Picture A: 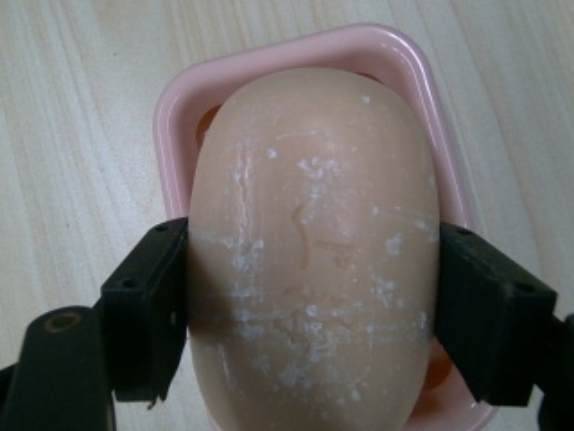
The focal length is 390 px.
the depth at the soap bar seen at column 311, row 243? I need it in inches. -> approximately 2.7 in
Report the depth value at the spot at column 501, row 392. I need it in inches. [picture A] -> approximately 2.7 in
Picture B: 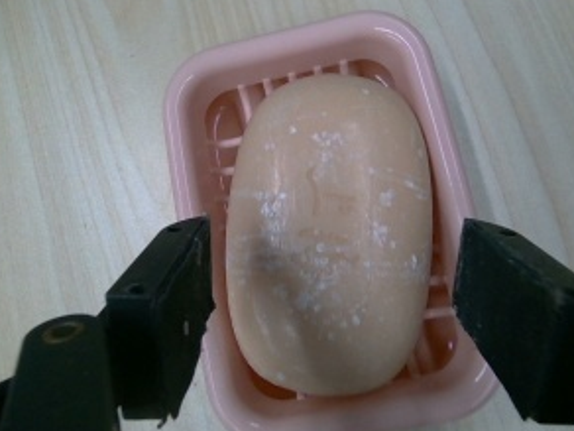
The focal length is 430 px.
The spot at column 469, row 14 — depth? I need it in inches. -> approximately 6.2 in
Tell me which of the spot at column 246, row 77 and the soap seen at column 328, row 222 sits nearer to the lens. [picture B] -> the soap seen at column 328, row 222
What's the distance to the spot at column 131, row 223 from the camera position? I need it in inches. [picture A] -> approximately 5.8 in
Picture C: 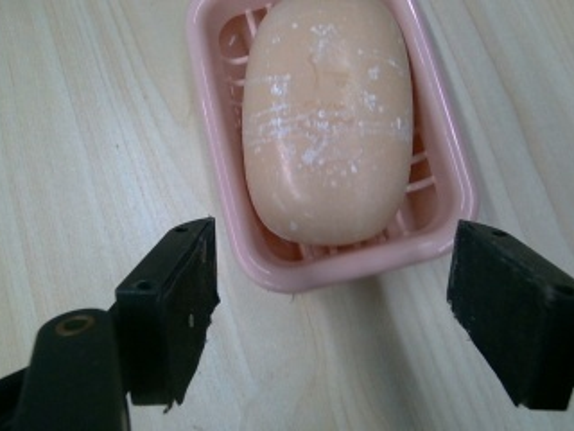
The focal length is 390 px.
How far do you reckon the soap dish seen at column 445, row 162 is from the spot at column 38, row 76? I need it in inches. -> approximately 7.5 in
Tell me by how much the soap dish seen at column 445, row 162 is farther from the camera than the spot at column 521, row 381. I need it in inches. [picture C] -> approximately 2.3 in
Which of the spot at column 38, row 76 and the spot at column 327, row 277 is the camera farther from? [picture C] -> the spot at column 38, row 76
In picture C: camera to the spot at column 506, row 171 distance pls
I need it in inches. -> approximately 6.2 in
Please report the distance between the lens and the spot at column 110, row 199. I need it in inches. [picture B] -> approximately 6.6 in
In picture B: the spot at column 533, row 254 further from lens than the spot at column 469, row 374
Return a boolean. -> false
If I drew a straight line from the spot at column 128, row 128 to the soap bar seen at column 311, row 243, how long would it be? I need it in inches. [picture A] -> approximately 4.4 in
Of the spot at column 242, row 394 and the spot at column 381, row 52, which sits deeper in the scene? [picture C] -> the spot at column 242, row 394
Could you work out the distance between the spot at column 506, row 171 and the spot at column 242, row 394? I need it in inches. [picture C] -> approximately 5.5 in
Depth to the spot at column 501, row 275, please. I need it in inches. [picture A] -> approximately 2.7 in
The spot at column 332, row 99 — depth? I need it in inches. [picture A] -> approximately 2.9 in
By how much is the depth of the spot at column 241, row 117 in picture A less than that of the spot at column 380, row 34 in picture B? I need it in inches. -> 2.0 in
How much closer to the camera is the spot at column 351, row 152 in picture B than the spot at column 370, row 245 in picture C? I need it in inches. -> 0.8 in
